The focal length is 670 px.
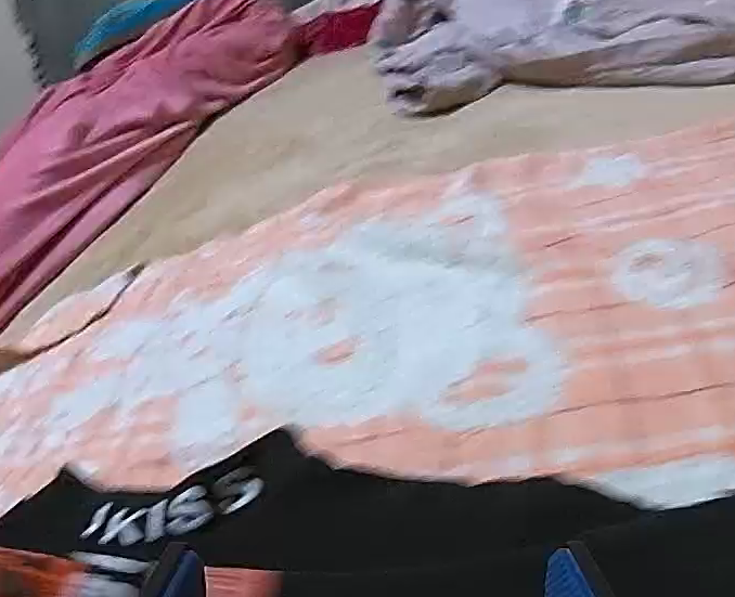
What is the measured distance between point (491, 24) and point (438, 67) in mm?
100

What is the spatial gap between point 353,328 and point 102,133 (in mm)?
804

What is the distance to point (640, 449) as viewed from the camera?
24.7 centimetres

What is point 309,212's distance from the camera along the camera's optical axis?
583 millimetres

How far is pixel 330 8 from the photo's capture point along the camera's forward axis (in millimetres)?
1605

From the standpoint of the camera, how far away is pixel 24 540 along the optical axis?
0.301 metres

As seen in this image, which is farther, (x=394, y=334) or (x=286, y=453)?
(x=394, y=334)

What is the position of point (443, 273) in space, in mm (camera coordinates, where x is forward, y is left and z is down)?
(417, -48, -16)

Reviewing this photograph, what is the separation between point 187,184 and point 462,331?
666mm

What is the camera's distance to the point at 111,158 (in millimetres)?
975

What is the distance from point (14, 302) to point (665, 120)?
29.41 inches

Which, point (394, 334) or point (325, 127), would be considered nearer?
point (394, 334)

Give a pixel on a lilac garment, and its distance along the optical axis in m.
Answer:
[587, 20], 0.786 m

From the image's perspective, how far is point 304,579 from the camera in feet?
0.752

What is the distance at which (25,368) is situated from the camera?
55.7cm

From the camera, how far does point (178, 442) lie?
1.187 feet

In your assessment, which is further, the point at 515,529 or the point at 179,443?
the point at 179,443

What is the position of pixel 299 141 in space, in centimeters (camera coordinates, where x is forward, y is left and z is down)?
(87.8, 9.0, -21.2)
